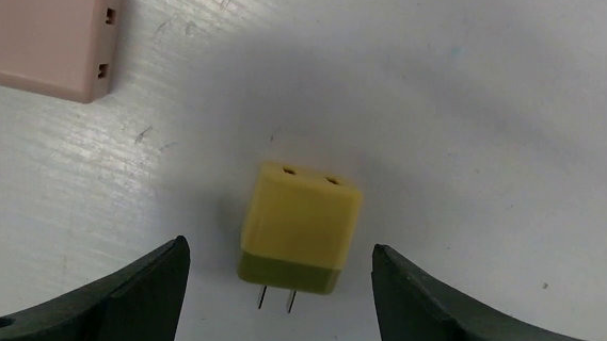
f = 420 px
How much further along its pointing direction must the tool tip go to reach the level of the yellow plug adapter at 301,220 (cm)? 1.1 centimetres
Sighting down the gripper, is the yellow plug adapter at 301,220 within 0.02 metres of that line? yes
